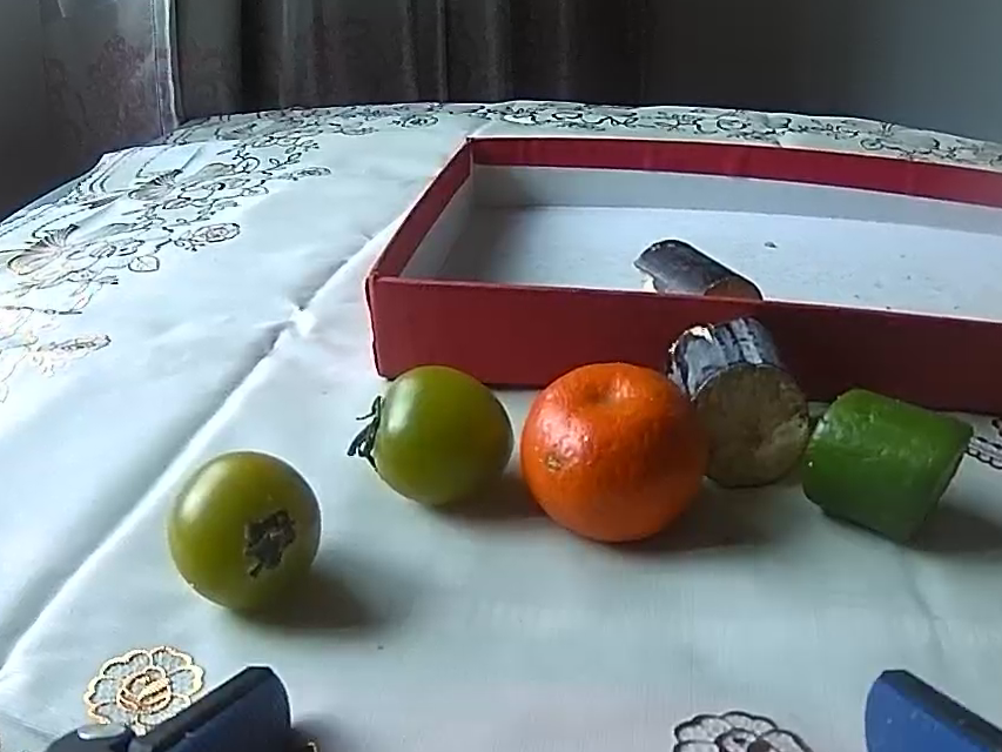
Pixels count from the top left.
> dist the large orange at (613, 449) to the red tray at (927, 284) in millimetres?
approximately 225 mm
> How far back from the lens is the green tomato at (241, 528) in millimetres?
approximately 171 mm
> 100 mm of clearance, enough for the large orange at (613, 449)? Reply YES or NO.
YES
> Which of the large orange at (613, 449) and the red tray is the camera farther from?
the red tray
